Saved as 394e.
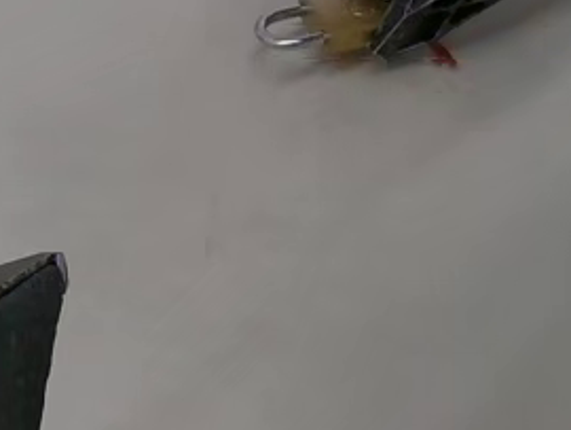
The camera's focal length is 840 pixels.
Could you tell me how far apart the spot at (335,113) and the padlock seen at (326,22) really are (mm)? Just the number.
31

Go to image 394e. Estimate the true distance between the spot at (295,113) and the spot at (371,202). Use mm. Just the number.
37

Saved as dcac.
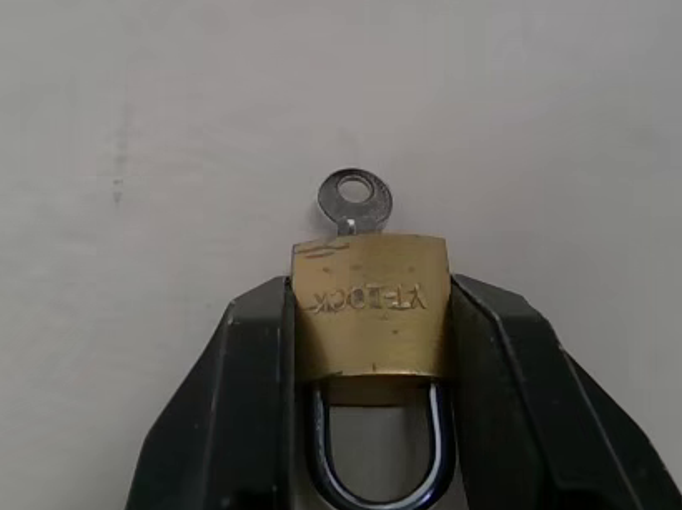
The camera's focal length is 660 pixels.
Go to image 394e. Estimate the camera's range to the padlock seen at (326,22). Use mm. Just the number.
248

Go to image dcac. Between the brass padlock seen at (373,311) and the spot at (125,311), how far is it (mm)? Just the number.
36

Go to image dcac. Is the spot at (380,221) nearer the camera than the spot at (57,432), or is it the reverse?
spot at (57,432)

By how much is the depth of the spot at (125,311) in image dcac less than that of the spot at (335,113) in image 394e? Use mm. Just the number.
141

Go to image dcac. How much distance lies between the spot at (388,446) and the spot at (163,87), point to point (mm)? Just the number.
76

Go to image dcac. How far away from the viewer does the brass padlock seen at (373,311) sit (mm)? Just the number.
94

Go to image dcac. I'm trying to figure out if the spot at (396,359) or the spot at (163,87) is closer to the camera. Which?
spot at (396,359)

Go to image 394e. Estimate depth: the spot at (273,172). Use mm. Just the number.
224

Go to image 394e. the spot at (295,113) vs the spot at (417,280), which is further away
spot at (295,113)

